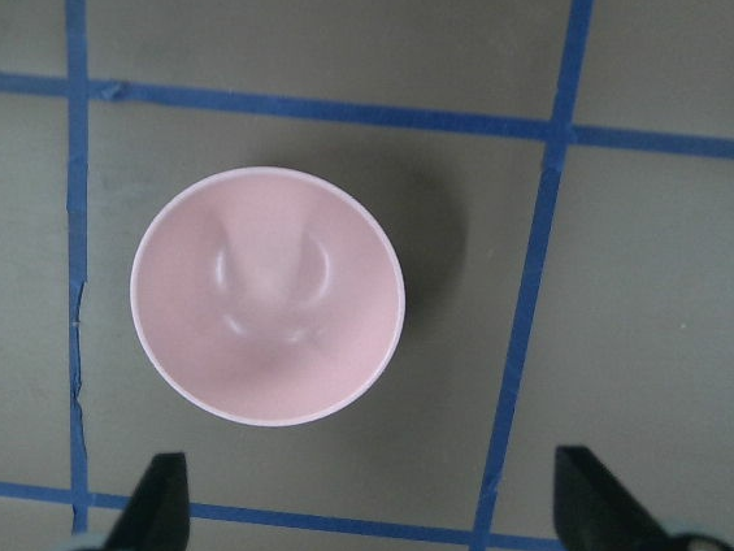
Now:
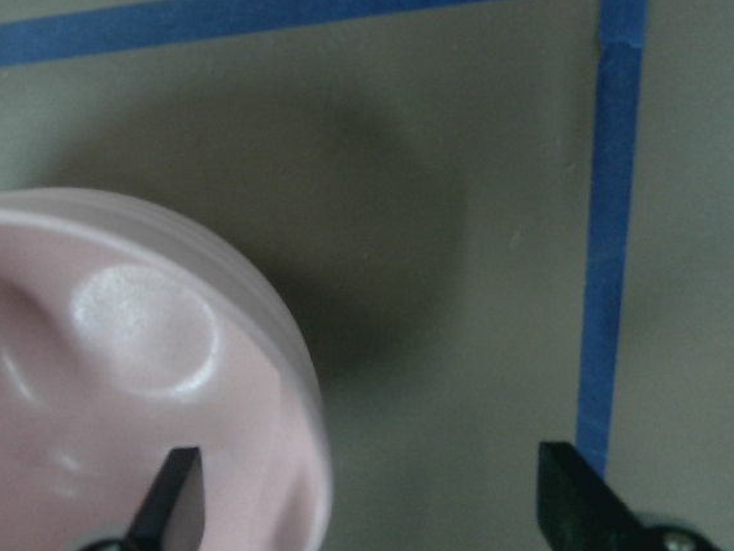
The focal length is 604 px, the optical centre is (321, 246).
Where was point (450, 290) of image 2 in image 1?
[451, 276]
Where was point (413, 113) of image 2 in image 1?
[453, 180]
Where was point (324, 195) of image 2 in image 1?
[399, 212]
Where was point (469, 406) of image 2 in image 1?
[448, 348]
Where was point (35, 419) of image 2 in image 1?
[204, 309]
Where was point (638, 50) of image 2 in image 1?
[559, 172]
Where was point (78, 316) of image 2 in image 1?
[244, 254]
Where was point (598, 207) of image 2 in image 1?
[532, 244]
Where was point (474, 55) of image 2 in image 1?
[486, 159]
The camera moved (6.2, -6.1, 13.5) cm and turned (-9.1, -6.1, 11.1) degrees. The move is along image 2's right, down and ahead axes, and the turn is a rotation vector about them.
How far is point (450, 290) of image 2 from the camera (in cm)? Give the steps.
Same point in image 1: (451, 276)
Lens distortion: small
With the camera's turn undone = (451, 276) rotated by (9.1, 6.1, -11.1) degrees = (515, 147)
Shift in y = 147 - 290 = -143 px
Pixels from centre = 147 - 246 = -99 px
Depth = (focal length * move down - pixels from centre * move ahead) / shift = (604 * (-6.1) - (-99) * 13.5) / (-143) = (-3684.4 - (-1336.5)) / (-143) = -2347.9 / (-143) = 16.4 cm
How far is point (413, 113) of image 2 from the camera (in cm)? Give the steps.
Same point in image 1: (453, 180)
Lens distortion: small
With the camera's turn undone = (453, 180) rotated by (9.1, 6.1, -11.1) degrees = (502, 45)
Shift in x = 502 - 413 = 89 px
Pixels from centre = 502 - 321 = 181 px
Depth = (focal length * move right - pixels from centre * move ahead) / shift = (604 * 6.2 - 181 * 13.5) / 89 = (3744.8 - 2443.5) / 89 = 1301.3 / 89 = 14.6 cm
